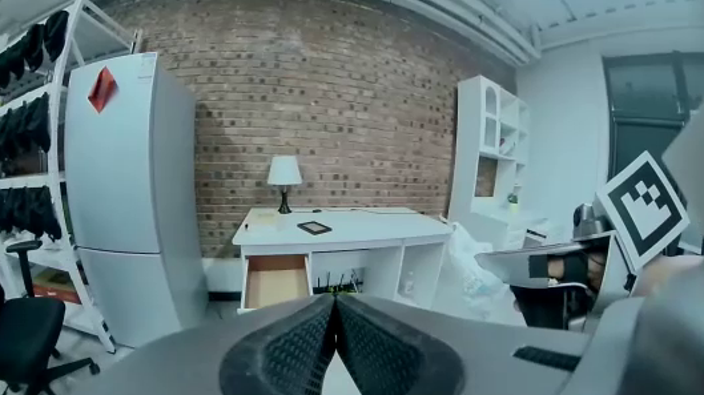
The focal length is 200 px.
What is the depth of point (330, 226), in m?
1.07
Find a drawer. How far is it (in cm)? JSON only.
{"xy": [277, 278], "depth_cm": 95.0}
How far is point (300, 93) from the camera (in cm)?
128.6
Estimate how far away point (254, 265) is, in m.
0.95
